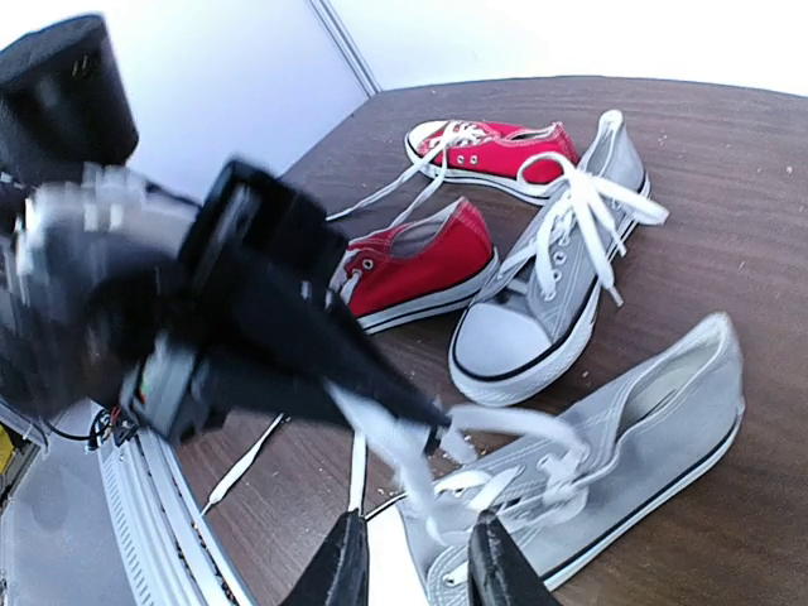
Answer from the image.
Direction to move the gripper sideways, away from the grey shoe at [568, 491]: left.
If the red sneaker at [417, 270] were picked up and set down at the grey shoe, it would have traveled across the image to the right.
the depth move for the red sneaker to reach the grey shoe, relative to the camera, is closer
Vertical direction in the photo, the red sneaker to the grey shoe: down.
